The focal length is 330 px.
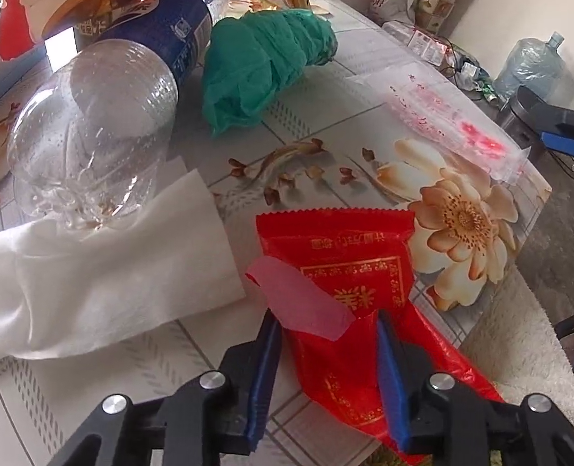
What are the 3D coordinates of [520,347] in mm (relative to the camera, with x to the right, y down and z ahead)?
(158, 79, 172)

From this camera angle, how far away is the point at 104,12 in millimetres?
122

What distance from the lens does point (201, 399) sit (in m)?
0.07

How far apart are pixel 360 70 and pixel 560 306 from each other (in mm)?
974

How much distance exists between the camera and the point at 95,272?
12.6cm

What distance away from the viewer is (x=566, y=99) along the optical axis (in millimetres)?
1057

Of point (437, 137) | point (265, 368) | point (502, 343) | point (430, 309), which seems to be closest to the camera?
point (265, 368)

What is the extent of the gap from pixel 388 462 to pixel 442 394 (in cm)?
7.1

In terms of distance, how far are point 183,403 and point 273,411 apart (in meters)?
0.05

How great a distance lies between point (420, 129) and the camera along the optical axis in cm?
21.0

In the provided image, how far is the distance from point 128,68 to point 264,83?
2.76 inches

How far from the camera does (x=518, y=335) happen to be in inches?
6.97

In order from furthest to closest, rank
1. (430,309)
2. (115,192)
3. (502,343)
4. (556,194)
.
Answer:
1. (556,194)
2. (502,343)
3. (430,309)
4. (115,192)

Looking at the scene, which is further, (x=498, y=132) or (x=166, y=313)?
(x=498, y=132)

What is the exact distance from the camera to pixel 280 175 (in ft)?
0.56

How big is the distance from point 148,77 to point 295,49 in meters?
0.08

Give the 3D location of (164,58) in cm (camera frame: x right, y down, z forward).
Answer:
(-5.7, -7.8, 12.6)

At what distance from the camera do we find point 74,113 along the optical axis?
0.315 feet

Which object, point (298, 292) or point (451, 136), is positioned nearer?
point (298, 292)

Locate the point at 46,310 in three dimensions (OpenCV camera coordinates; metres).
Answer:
(-0.108, 0.033, 0.113)

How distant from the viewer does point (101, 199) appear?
11.3cm

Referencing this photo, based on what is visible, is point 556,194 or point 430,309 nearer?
point 430,309
